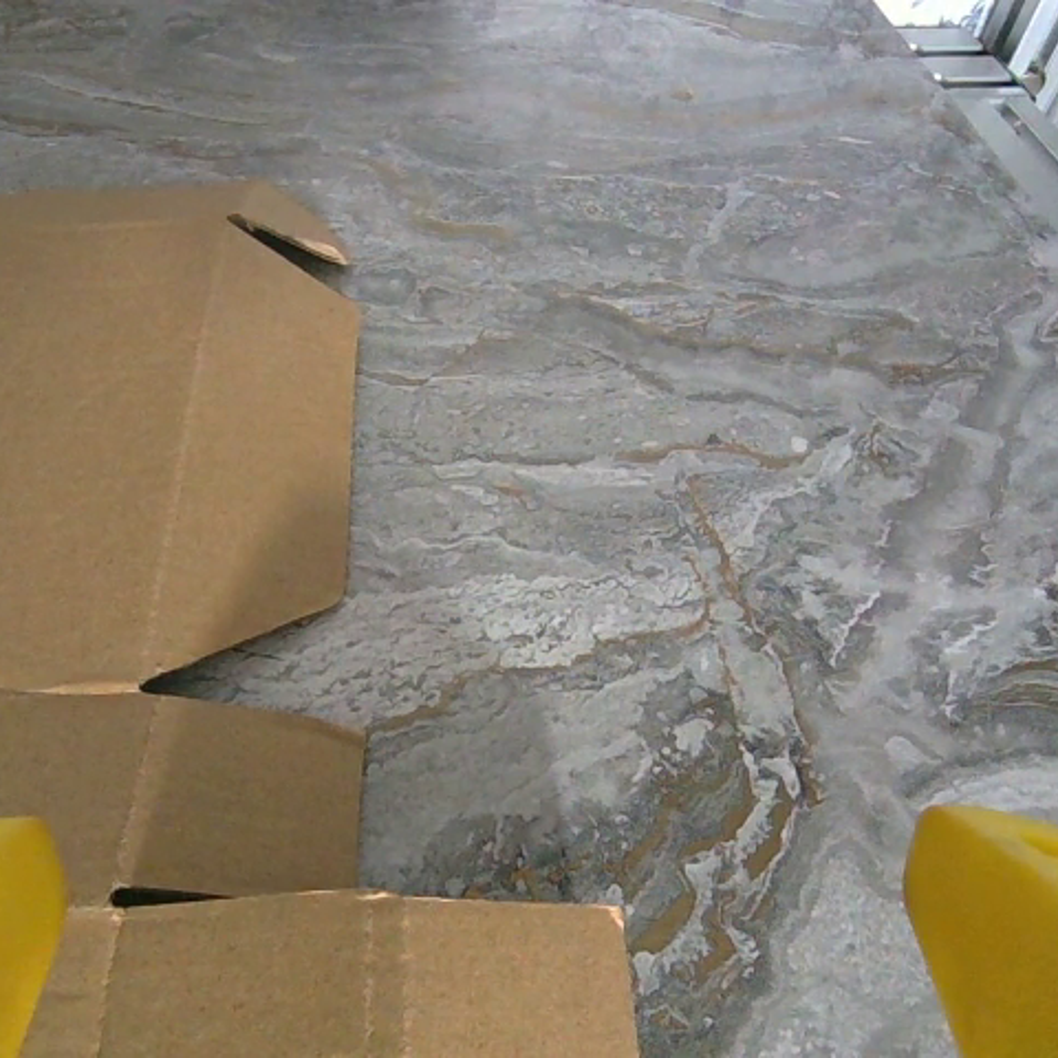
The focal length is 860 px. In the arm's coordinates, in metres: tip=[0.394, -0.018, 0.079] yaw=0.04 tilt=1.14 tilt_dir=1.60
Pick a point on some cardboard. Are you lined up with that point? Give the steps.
Cardboard: at (60, 430)
Where the gripper would land, going straight down: (483, 987)
Error right in the image ≈ -0.095 m
Error up in the image ≈ 0.112 m
Image right, in the arm's axes = (cos(yaw), sin(yaw)) = (cos(0.04), sin(0.04)) = (0.999, 0.040)
Image up, in the arm's axes = (-sin(yaw), cos(yaw)) = (-0.040, 0.999)
Move = error right × image right + error up × image up = -0.095 × (0.999, 0.040) + 0.112 × (-0.040, 0.999) = (-0.099, 0.108) m
Goal = tip + move = (0.394, -0.018) + (-0.099, 0.108) = (0.295, 0.090) m
Length of the move = √((-0.099)² + 0.108²) = 0.147 m
Lined up (within 0.02 m)? 0.147 ≥ 0.02, so no
